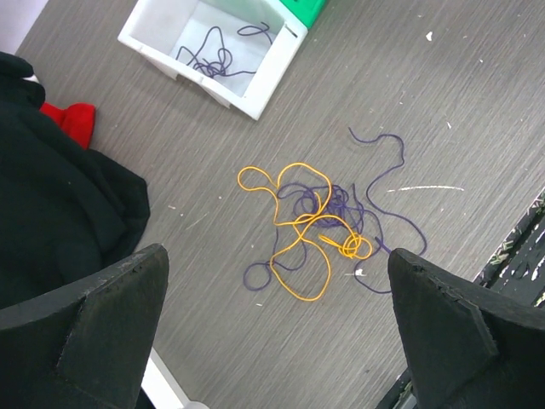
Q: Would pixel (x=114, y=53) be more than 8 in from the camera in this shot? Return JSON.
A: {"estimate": true}
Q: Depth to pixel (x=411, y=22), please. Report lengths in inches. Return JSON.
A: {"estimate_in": 16.5}
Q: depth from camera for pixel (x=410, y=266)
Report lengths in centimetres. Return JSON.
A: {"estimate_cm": 12.0}
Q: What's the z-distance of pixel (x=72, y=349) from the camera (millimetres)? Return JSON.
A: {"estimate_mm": 82}
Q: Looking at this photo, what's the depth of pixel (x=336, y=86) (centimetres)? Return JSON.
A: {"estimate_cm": 43.6}
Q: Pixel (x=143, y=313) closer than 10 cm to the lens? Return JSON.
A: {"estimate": false}
